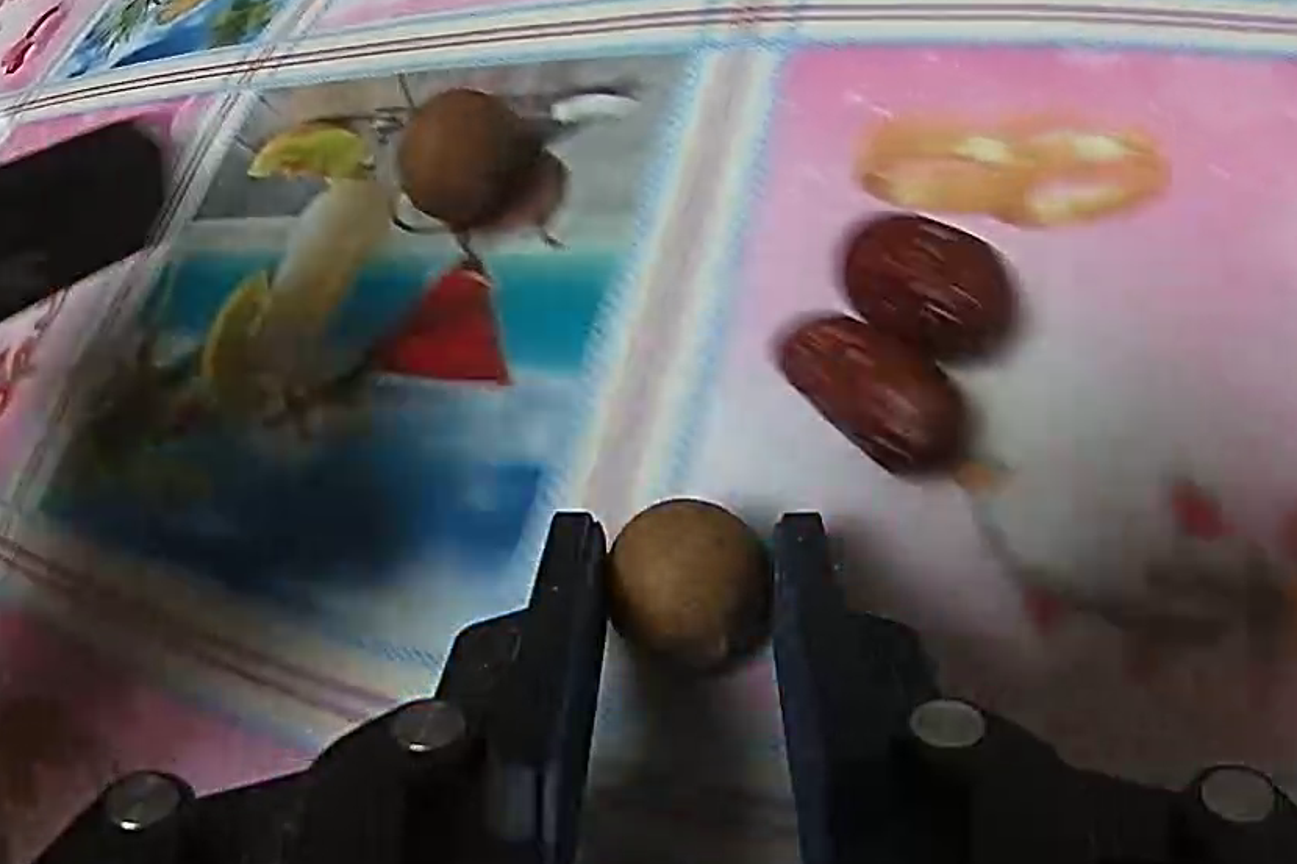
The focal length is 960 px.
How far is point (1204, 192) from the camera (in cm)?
13.9
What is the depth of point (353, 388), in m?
0.164
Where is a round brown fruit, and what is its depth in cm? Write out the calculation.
Location: (691, 581)
Endpoints: (691, 499), (691, 671)
Size in pixels = 671 − 499 = 172 px
True size ≈ 2.1 cm
Depth = focal length × true size ÷ size in pixels = 960 × 2.1 ÷ 172 = 11.7 cm
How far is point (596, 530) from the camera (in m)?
0.115
